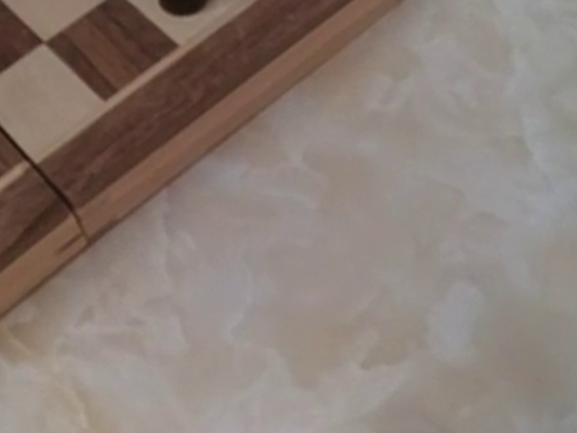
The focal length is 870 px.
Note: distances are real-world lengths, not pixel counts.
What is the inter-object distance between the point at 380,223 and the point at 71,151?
0.10 m

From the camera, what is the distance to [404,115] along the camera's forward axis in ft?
0.93

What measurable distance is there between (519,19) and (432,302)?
0.365 feet

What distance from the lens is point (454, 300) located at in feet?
0.84

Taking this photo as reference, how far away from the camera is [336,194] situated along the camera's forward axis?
0.27 metres

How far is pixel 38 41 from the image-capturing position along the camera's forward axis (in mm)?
260

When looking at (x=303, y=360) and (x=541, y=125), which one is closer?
(x=303, y=360)

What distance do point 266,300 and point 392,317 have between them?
37mm

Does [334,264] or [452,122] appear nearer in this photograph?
[334,264]

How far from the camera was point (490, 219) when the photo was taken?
267 mm

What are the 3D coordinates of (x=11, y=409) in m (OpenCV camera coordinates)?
(-0.078, 0.055, 0.236)

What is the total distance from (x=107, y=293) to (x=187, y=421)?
0.05m

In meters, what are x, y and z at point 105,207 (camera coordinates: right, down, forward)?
(-0.053, -0.003, 0.249)

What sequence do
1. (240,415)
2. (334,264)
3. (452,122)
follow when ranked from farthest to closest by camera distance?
(452,122) > (334,264) > (240,415)

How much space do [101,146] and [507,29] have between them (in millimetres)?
147

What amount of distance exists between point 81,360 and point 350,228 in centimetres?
8.9

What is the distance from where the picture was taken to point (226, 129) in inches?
10.65

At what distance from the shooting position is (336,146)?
0.906ft

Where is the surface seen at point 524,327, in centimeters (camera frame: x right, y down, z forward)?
(6.9, 3.2, 25.2)

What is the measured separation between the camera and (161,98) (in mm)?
252

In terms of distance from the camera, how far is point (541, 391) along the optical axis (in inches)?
9.60

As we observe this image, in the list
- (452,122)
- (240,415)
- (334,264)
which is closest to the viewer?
(240,415)

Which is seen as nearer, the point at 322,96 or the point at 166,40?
the point at 166,40
